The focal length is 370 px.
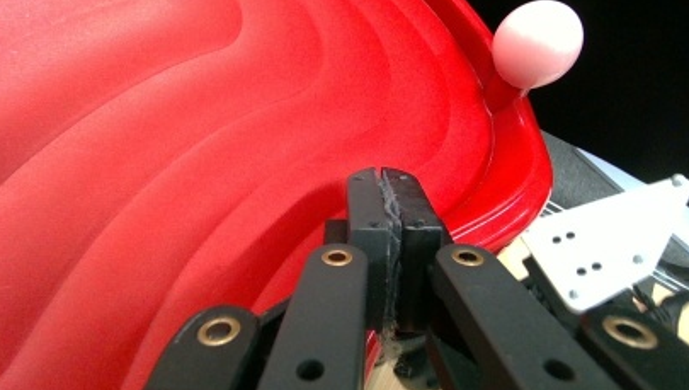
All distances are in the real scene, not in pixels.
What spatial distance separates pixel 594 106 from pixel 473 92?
1.12 meters

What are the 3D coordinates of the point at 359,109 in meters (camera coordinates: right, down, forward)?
(0.006, -0.032, 0.138)

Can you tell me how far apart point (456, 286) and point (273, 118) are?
8.2 centimetres

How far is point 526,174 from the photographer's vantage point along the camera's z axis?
134 mm

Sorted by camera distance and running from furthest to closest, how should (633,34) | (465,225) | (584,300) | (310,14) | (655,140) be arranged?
(655,140), (633,34), (584,300), (310,14), (465,225)

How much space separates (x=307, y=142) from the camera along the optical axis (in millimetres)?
124

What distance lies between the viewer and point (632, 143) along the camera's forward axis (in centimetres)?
107.0

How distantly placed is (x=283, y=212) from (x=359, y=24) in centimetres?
8.6

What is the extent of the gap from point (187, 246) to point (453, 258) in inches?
2.72

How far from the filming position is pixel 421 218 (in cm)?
8.2

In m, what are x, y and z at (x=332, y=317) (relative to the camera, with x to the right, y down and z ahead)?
(-0.002, 0.019, 0.057)

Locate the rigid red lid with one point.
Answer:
[193, 160]

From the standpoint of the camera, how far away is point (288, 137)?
0.12m

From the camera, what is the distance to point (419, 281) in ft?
0.27

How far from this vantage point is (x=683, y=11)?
0.76m

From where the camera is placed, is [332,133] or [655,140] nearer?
[332,133]

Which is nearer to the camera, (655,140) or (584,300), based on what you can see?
(584,300)

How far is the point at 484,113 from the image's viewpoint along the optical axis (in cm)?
16.1
